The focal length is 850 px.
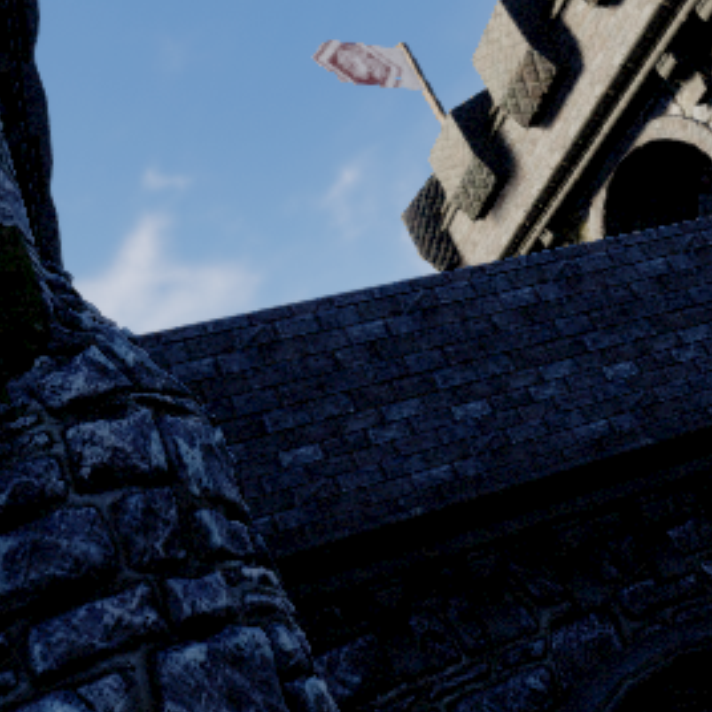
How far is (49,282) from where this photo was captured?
5759mm

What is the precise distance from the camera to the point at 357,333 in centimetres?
890

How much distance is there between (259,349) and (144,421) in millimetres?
3698

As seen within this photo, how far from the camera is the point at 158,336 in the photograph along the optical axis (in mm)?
8303

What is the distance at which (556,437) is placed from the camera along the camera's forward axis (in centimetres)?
884

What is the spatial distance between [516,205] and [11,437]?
13.5m

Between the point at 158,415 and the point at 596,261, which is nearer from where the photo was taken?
the point at 158,415

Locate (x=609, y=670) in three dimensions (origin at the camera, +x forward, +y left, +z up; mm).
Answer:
(8034, -2325, -2949)

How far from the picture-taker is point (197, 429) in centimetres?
520

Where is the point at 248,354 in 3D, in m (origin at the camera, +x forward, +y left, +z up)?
(8.45, 1.11, 0.00)

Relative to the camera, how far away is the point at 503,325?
943 cm

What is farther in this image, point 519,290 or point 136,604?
point 519,290

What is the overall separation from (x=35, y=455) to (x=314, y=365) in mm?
4307

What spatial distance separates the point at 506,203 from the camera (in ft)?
55.8

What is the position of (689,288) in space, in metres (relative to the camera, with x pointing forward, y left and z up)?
(10.38, -3.86, 0.77)

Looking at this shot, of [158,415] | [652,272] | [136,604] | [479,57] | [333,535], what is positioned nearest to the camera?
[136,604]

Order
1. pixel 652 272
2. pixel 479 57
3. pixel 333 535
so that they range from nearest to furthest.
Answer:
pixel 333 535
pixel 652 272
pixel 479 57

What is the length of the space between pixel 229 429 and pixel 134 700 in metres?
4.23

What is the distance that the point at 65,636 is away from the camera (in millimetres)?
3938

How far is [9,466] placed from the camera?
4423 mm

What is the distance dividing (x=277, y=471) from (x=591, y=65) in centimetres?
960

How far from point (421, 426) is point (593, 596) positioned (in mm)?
2320
